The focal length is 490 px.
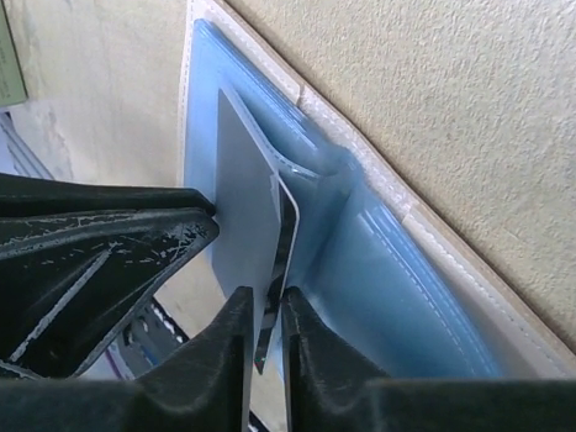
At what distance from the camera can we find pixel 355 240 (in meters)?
0.129

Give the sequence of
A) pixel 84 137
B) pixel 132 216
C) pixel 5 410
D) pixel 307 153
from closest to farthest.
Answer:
pixel 5 410 < pixel 307 153 < pixel 132 216 < pixel 84 137

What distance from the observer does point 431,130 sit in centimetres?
10.4

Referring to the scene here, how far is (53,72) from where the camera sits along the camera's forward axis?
0.344 metres

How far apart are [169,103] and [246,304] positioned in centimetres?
11.2

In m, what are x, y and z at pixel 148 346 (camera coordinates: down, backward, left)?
(0.098, -0.357, 0.105)

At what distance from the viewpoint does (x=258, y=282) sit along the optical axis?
0.154 meters

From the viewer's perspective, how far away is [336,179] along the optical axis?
12.8 cm

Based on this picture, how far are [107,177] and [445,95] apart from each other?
0.872ft

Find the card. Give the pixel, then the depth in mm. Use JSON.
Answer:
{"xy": [244, 207], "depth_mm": 155}

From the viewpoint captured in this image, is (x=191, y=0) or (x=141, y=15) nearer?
(x=191, y=0)

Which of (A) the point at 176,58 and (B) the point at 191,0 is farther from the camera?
(A) the point at 176,58

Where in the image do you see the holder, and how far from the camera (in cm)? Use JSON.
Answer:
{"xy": [397, 274], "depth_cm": 11.9}

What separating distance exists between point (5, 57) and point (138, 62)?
28.1cm

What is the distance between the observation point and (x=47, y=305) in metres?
0.156

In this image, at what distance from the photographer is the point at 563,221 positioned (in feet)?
0.286

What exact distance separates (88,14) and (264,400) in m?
0.213

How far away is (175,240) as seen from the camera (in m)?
0.164

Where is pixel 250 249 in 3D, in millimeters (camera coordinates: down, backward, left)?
(11, -157, 12)
